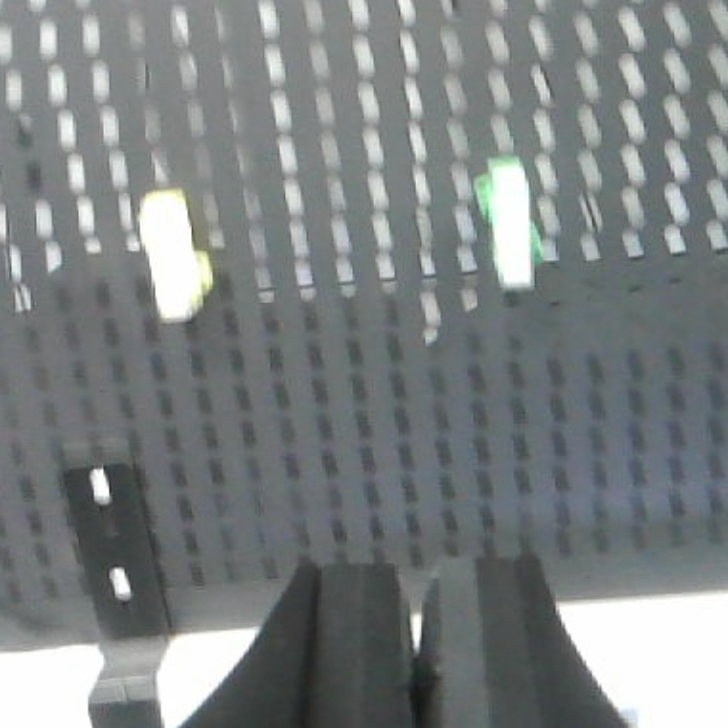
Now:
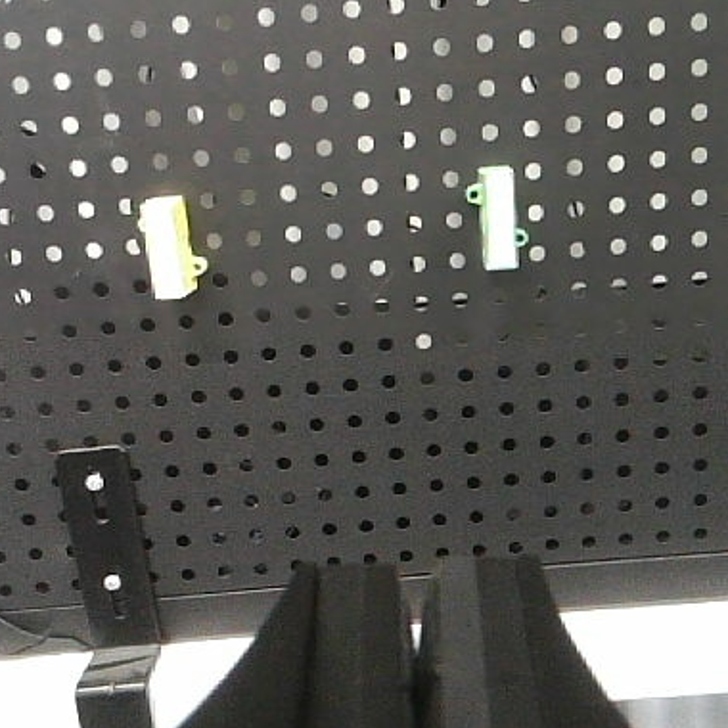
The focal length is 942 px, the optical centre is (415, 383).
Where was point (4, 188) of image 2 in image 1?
[1, 194]
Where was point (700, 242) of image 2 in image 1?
[718, 242]
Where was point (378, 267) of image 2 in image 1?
[387, 273]
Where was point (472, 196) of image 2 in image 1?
[483, 202]
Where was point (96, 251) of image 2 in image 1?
[97, 258]
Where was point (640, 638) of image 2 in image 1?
[649, 638]
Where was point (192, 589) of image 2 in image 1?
[201, 585]
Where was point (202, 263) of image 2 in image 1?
[206, 270]
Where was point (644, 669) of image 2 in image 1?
[652, 670]
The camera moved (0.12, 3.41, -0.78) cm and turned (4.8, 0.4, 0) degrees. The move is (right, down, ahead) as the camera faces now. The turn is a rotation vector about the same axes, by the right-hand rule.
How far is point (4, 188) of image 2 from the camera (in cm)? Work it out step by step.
In image 1: (1, 194)
Lens distortion: small
Without the rotation = (1, 194) rotated by (-4.8, -0.4, 0) degrees = (-1, 274)
Shift in y = 274 - 188 = 86 px
Pixels from centre = 274 - 383 = -109 px
Depth = (focal length * move down - pixels from centre * move ahead) / shift = (942 * 3.41 - (-109) * (-0.78)) / 86 = (3212.22 - 85.02) / 86 = 3127.2 / 86 = 36.4 cm
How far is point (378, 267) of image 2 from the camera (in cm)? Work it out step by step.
In image 1: (387, 273)
Lens distortion: small
Without the rotation = (387, 273) rotated by (-4.8, -0.4, 0) degrees = (381, 352)
Shift in y = 352 - 267 = 85 px
Pixels from centre = 352 - 383 = -31 px
Depth = (focal length * move down - pixels from centre * move ahead) / shift = (942 * 3.41 - (-31) * (-0.78)) / 85 = (3212.22 - 24.18) / 85 = 3188.04 / 85 = 37.5 cm
